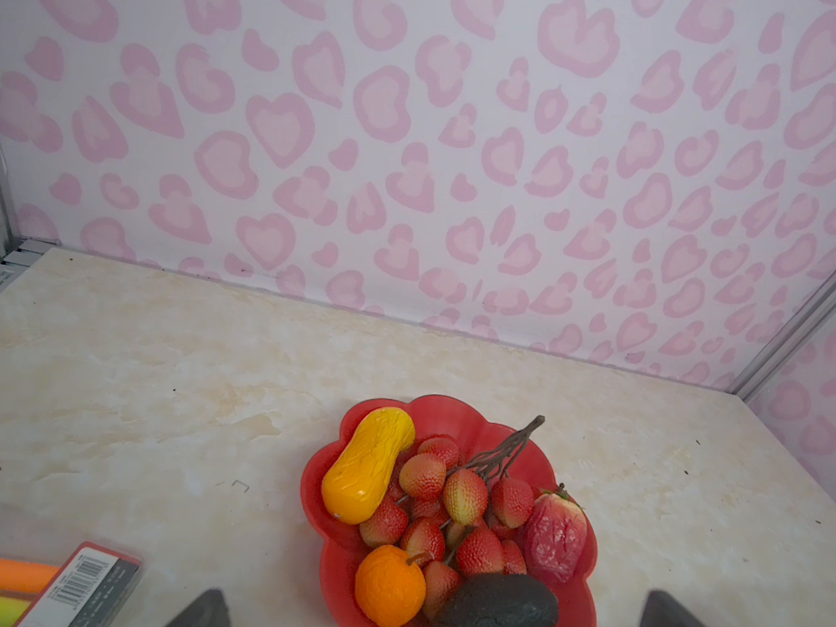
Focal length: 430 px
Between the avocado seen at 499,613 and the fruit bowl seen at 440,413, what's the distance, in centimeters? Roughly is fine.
20 centimeters
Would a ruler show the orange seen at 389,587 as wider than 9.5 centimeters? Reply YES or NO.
NO
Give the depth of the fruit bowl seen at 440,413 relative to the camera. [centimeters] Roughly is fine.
45 centimeters
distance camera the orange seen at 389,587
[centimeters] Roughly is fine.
29 centimeters
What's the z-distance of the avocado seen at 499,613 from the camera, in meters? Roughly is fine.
0.28 meters
